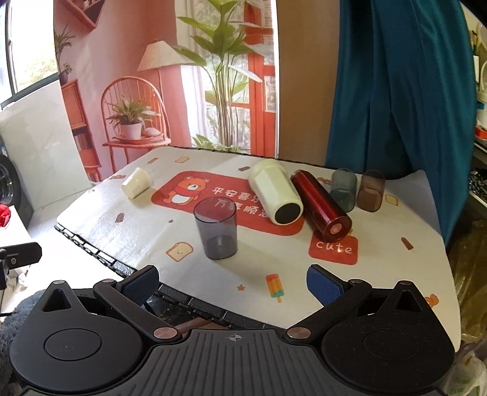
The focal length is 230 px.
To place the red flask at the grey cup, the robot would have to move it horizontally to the left in the image.
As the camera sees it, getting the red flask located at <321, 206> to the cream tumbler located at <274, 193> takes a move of 91 mm left, 24 mm up and 18 mm forward.
